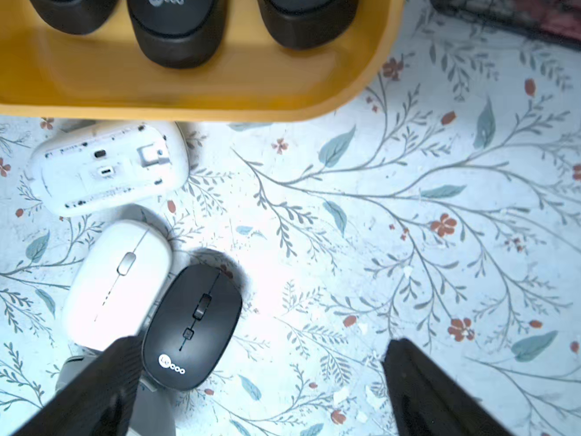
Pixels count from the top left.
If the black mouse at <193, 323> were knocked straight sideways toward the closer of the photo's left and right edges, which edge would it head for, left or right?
left
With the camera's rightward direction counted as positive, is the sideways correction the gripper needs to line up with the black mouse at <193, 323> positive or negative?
negative
